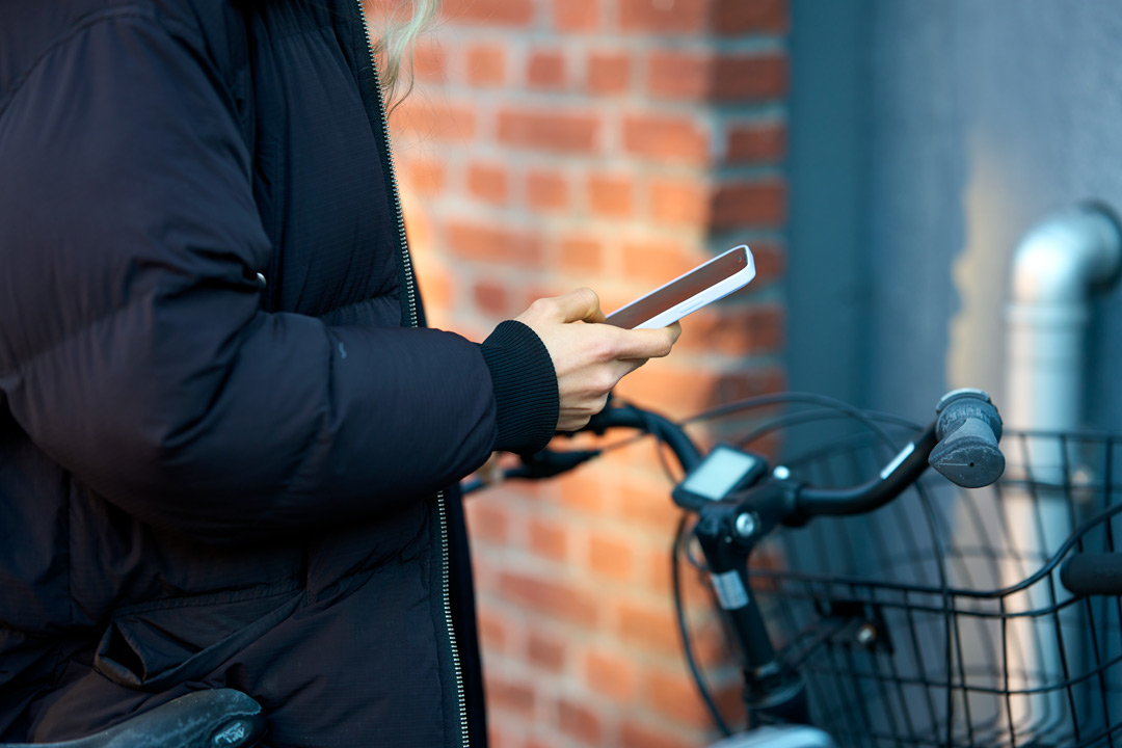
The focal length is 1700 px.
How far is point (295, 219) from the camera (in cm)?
111.8
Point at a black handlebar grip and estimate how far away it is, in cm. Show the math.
Position in the image: (967, 438)
Opposite edges: (964, 390), (971, 487)
Apparent size = sqrt((971 - 964)^2 + (487 - 390)^2) = 97 px
Actual size: about 6.1 cm
Depth = focal length * actual size / apparent size = 1700 * 6.1 / 97 = 106.9 cm
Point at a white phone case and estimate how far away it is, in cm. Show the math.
Position in the image: (699, 296)
Opposite edges: (609, 320), (755, 264)
Apparent size = sqrt((755 - 609)^2 + (320 - 264)^2) = 156 px
Actual size: about 10.6 cm
Depth = focal length * actual size / apparent size = 1700 * 10.6 / 156 = 115.5 cm
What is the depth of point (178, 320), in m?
0.99
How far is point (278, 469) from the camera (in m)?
1.03
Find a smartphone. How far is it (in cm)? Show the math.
Position in the image: (688, 292)
Opposite edges: (611, 324), (754, 260)
Apparent size = sqrt((754 - 611)^2 + (324 - 260)^2) = 157 px
Actual size: about 10.8 cm
Depth = focal length * actual size / apparent size = 1700 * 10.8 / 157 = 116.9 cm
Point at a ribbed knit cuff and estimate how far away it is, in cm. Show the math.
Position in the image: (522, 389)
Opposite edges: (510, 320), (532, 452)
Apparent size = sqrt((532 - 510)^2 + (452 - 320)^2) = 134 px
Actual size: about 9.0 cm
Depth = focal length * actual size / apparent size = 1700 * 9.0 / 134 = 114.2 cm
